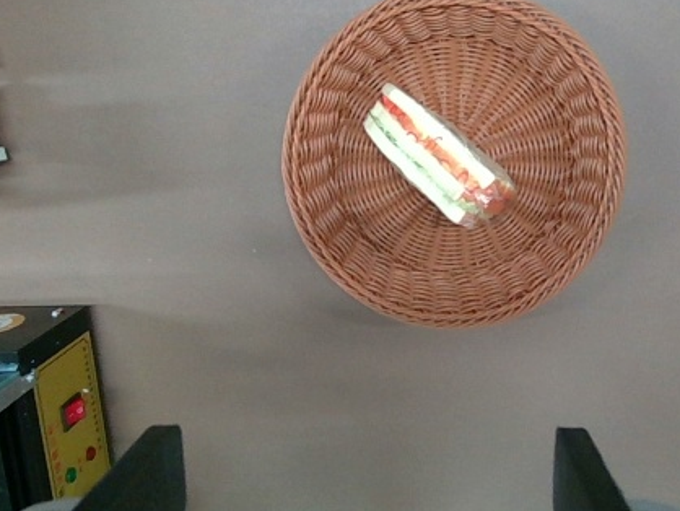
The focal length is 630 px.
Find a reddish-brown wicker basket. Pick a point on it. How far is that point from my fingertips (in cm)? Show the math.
Where the fingertips would meet: pixel (374, 436), depth ~ 16.3 cm
Reddish-brown wicker basket: pixel (472, 51), depth ~ 55.8 cm
Ahead = object depth - fingertip depth = 55.8 - 16.3 = 39.5 cm
Right of the fingertips ~ 5.8 cm
Down from the fingertips ~ -21.5 cm
Total distance = sqrt(ahead**2 + right**2 + down**2) = sqrt(39.5**2 + 5.8**2 + (-21.5)**2) = 45.3 cm
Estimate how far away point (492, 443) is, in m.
0.658
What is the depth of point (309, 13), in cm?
56.4
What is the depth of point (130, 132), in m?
0.589
